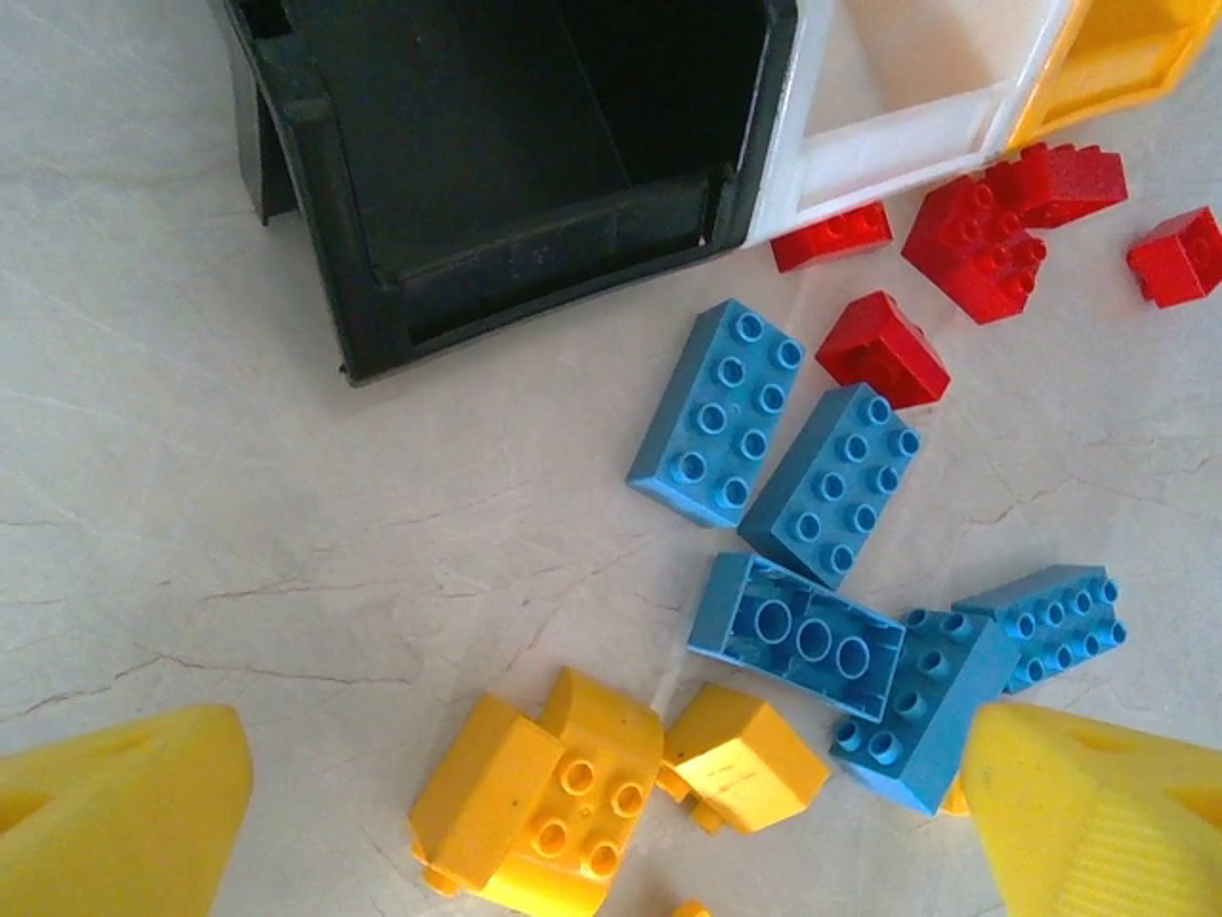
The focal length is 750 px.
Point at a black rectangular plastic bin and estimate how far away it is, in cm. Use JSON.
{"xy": [489, 161], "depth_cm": 22.0}
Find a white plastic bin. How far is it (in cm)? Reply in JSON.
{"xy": [905, 90], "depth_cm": 27.7}
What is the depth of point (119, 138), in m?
0.18
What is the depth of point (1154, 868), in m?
0.06
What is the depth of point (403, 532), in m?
0.20
